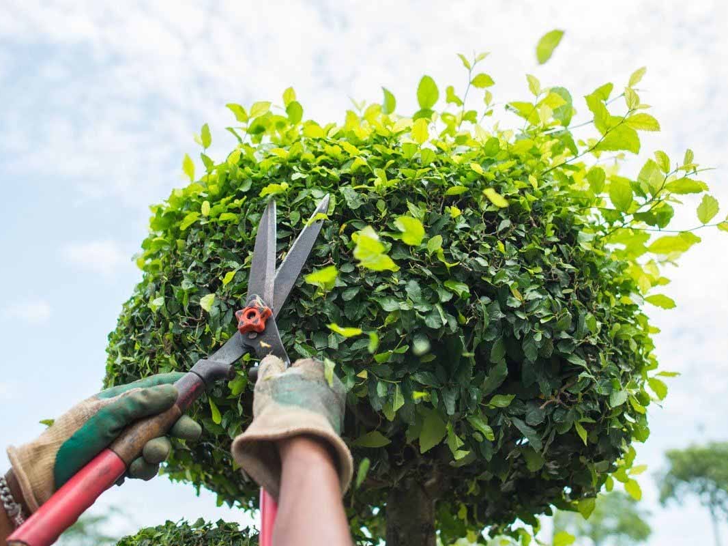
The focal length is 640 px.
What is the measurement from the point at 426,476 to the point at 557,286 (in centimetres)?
100

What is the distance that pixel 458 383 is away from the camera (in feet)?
6.72

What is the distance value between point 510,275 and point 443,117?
97 cm

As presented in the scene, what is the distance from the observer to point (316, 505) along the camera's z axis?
4.86 ft

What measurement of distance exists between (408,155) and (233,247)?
73 cm

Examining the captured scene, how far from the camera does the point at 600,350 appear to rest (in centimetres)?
222

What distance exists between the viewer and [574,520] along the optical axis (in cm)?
2305

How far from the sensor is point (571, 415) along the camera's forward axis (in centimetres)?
213

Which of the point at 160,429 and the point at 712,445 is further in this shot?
the point at 712,445

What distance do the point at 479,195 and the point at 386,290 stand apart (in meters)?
0.52

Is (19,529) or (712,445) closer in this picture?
(19,529)

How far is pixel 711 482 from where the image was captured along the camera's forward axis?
31243 mm

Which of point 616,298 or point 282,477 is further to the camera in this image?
point 616,298

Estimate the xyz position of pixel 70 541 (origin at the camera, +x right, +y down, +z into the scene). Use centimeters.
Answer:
(-740, 677, 1611)

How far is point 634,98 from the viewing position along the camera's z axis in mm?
2297

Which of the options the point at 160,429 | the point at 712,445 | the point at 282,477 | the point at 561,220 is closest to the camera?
the point at 282,477

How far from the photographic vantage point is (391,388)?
2003mm

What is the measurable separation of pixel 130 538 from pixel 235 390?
2.85 feet

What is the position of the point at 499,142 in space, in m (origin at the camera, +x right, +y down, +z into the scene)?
(0.53, -0.51, 2.47)

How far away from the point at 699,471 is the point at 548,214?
3533 centimetres

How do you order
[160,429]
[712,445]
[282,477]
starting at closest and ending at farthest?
[282,477]
[160,429]
[712,445]

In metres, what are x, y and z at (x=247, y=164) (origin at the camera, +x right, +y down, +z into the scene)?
(-0.46, -0.43, 2.53)

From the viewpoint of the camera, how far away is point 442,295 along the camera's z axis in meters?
2.01
